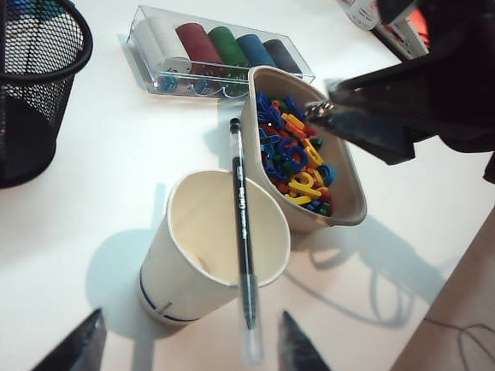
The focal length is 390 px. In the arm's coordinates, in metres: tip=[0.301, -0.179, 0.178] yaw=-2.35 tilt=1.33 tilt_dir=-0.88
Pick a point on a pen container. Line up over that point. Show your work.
Pen container: pixel (5, 108)
Spot straight below the gripper: below the image
Error right in the image ≈ -0.091 m
Error up in the image ≈ 0.128 m
Image right, in the arm's axes = (cos(yaw), sin(yaw)) = (cos(-2.35), sin(-2.35)) = (-0.703, -0.711)
Image up, in the arm's axes = (-sin(yaw), cos(yaw)) = (0.711, -0.703)
Move = error right × image right + error up × image up = -0.091 × (-0.703, -0.711) + 0.128 × (0.711, -0.703) = (0.155, -0.025) m
New position = tip + move = (0.301, -0.179) + (0.155, -0.025) = (0.456, -0.204) m
Length of the move = √(0.155² + (-0.025)²) = 0.157 m
Already lined up (within 0.02 m)? 0.157 ≥ 0.02, so no
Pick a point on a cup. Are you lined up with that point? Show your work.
Cup: pixel (190, 267)
Spot straight below the gripper: below the image
Error right in the image ≈ 0.017 m
Error up in the image ≈ 0.056 m
Image right, in the arm's axes = (cos(yaw), sin(yaw)) = (cos(-2.35), sin(-2.35)) = (-0.703, -0.711)
Image up, in the arm's axes = (-sin(yaw), cos(yaw)) = (0.711, -0.703)
Move = error right × image right + error up × image up = 0.017 × (-0.703, -0.711) + 0.056 × (0.711, -0.703) = (0.028, -0.051) m
New position = tip + move = (0.301, -0.179) + (0.028, -0.051) = (0.329, -0.230) m
Length of the move = √(0.028² + (-0.051)²) = 0.058 m
Lined up (within 0.02 m)? 0.058 ≥ 0.02, so no
